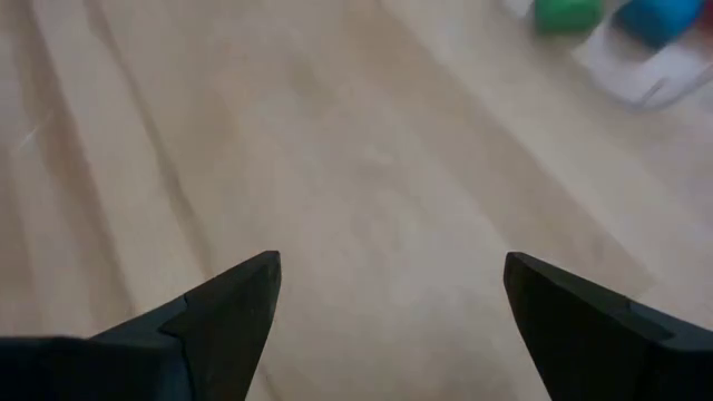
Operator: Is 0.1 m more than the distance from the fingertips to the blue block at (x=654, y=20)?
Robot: nope
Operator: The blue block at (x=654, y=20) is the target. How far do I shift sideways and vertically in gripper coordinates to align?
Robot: 0.174 m to the right / 0.084 m up
